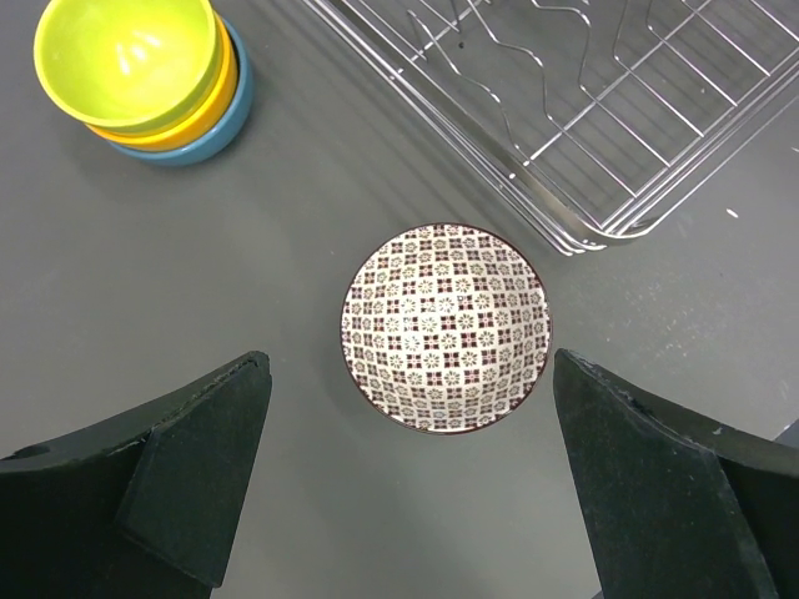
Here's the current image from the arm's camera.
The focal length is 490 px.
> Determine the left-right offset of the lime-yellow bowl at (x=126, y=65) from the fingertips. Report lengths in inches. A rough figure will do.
That's 7in left.
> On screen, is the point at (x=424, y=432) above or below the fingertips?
In the photo, the point at (x=424, y=432) is below the fingertips.
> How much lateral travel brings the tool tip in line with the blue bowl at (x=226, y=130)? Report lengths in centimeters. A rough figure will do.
For the blue bowl at (x=226, y=130): 13cm left.
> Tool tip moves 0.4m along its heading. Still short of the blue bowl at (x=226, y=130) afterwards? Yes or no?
No.
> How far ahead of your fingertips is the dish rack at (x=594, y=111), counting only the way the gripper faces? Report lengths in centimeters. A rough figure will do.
24cm from the fingertips.
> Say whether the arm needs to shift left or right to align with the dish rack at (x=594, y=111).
right
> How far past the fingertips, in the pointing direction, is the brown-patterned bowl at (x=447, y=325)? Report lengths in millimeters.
It's 71mm.
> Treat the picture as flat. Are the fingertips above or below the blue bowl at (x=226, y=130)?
The fingertips appear below the blue bowl at (x=226, y=130) in the picture.
